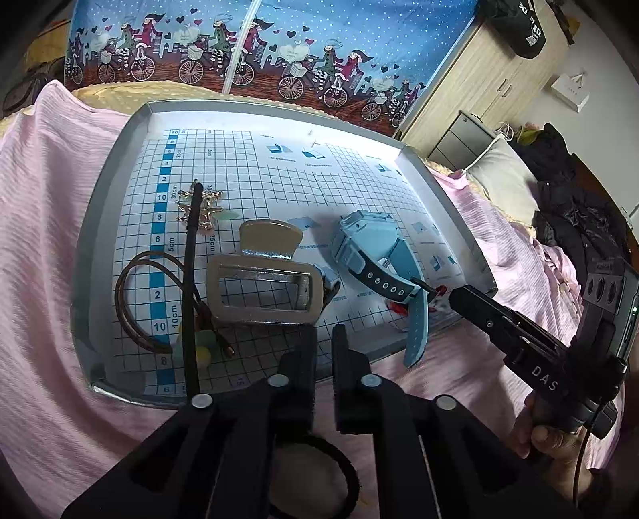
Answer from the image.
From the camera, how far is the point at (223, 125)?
0.214 m
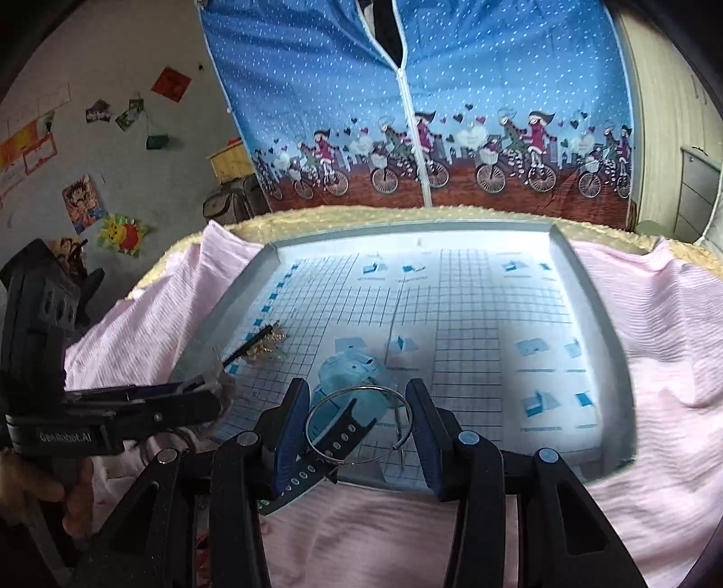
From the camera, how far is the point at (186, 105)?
1.496 m
